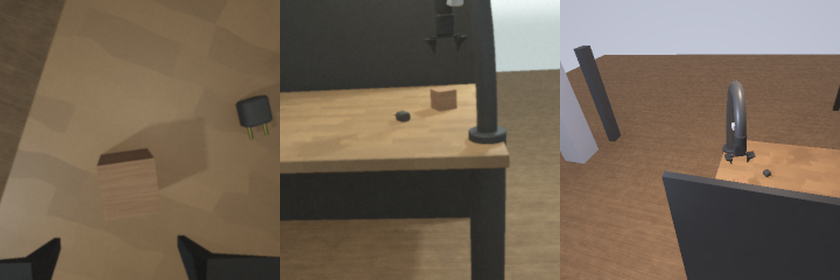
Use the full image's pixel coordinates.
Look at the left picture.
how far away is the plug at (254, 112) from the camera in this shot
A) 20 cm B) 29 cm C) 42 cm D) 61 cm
B)
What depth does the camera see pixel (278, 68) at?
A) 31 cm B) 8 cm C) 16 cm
A)
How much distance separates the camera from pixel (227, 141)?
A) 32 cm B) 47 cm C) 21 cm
A)
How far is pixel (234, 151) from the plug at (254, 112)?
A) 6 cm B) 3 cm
A)
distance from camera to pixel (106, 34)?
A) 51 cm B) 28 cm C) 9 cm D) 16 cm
B)
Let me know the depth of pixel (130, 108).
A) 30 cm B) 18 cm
A)
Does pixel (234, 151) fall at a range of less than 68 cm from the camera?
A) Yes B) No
A)
